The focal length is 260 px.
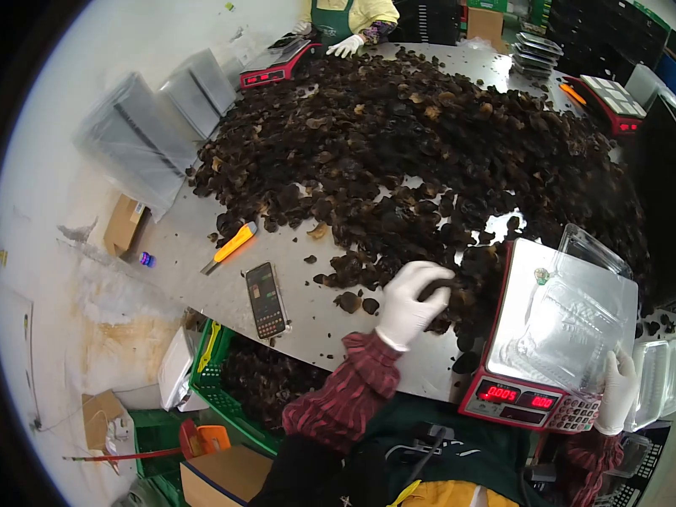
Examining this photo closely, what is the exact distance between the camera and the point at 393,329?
1.038 feet

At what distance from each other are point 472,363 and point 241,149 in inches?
31.81

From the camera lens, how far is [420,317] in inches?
12.44

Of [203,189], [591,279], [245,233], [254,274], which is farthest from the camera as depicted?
[203,189]

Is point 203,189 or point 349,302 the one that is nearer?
point 349,302

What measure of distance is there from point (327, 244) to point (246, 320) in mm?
254

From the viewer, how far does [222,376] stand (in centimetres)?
93.3

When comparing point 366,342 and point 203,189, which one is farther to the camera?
point 203,189

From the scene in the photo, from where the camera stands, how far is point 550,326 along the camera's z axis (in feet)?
0.914

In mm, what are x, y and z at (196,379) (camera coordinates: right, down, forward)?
(-582, 472, 827)

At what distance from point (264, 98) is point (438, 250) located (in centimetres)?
94.5

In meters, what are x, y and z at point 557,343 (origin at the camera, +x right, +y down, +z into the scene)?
(0.319, 0.133, 0.264)

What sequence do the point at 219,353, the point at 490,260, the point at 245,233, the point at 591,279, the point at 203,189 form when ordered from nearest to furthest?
the point at 591,279 < the point at 490,260 < the point at 245,233 < the point at 203,189 < the point at 219,353

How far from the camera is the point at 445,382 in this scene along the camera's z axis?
39.1 centimetres

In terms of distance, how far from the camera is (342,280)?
50.9 cm

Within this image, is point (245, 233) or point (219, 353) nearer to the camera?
point (245, 233)

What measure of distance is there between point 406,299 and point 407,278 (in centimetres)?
2.8

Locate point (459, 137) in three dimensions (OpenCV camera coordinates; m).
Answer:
(0.256, -0.263, 0.488)

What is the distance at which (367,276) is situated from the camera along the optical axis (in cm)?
49.8

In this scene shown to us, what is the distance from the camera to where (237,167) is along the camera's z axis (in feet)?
2.088

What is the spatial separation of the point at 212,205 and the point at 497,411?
0.899m

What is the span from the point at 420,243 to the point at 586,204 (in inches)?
16.06

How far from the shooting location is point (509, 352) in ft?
0.947
